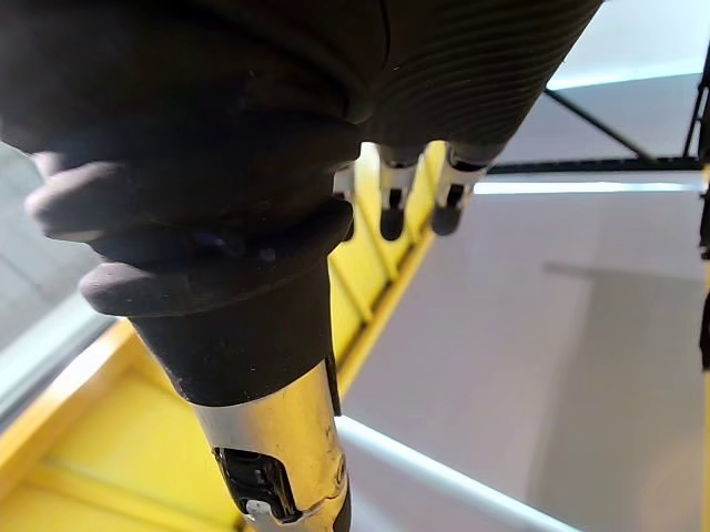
[request] For this image, determine the depth of the surface at (x=395, y=229). Reply in plain English.
[reply] Somewhere near 191 mm.
[request] Range to the surface at (x=183, y=390)? Reply in plain English.
[reply] Roughly 72 mm.
[request] what is distance of the surface at (x=236, y=124) to the camera
Reply in plain English.
[reply] 51 mm, roughly.
[request] Quick check: how far is the surface at (x=386, y=165) from the surface at (x=395, y=229)? Reply in plain English.
[reply] Looks like 52 mm.
[request] Out of the surface at (x=549, y=22) and the surface at (x=386, y=165), which is closer in? Reply in plain English.
[reply] The surface at (x=549, y=22), I think.
[request] So how far is the surface at (x=236, y=124) from the surface at (x=549, y=22)? Reply in plain English.
[reply] About 61 mm.
[request] What's the 3D distance the surface at (x=183, y=390) to the surface at (x=423, y=74)? Reply in plain English.
[reply] Roughly 82 mm in a straight line.
